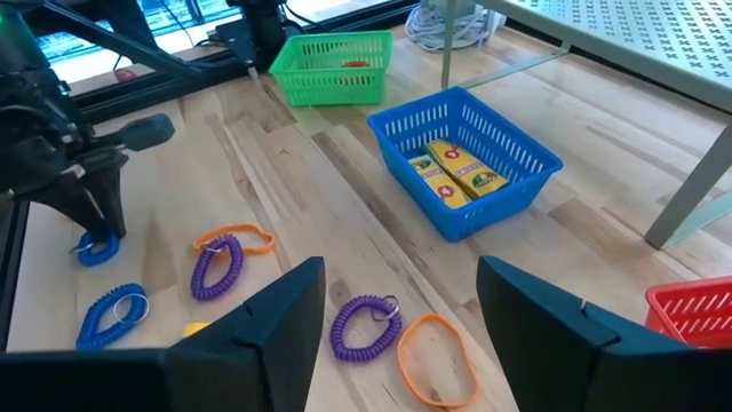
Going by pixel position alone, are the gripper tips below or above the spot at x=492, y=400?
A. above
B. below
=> A
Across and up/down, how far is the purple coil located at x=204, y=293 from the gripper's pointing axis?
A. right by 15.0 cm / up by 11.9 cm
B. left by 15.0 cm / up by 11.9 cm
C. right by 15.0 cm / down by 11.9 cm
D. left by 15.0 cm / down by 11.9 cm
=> D
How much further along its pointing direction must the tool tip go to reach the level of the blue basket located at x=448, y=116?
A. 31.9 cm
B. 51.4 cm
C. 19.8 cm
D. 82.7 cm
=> A
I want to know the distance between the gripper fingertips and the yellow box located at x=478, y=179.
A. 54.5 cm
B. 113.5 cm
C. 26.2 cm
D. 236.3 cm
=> C
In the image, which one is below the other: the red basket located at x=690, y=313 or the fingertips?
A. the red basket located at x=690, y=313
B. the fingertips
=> A
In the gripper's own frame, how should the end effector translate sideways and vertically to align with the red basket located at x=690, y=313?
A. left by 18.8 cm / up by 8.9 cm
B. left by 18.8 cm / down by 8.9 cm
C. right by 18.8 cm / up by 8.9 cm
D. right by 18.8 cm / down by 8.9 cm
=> D
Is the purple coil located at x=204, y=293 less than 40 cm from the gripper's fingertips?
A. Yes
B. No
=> A
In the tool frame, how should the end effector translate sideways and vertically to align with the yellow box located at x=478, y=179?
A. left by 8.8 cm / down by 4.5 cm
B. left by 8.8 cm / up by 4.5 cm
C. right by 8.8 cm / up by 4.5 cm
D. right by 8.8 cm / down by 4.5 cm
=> D
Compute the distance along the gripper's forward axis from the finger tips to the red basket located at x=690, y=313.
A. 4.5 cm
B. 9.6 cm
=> B
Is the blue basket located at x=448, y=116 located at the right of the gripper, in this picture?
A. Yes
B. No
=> A
